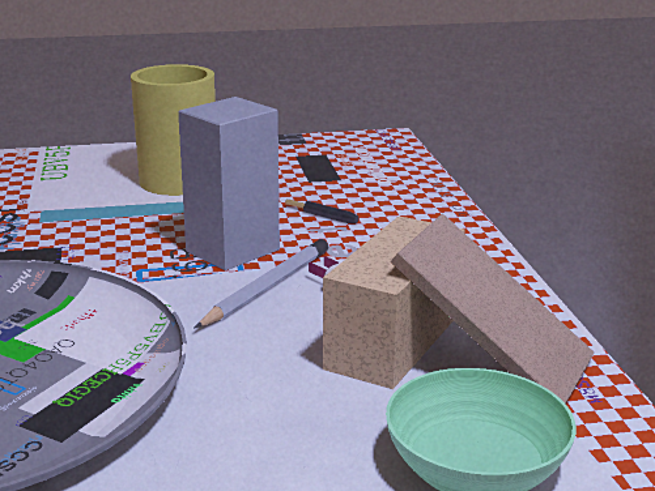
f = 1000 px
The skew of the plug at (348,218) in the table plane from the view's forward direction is 57°.
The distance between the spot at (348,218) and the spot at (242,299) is 5.5 inches.
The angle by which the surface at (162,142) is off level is 89°.
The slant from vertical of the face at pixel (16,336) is 90°.
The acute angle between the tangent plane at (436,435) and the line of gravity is 89°.
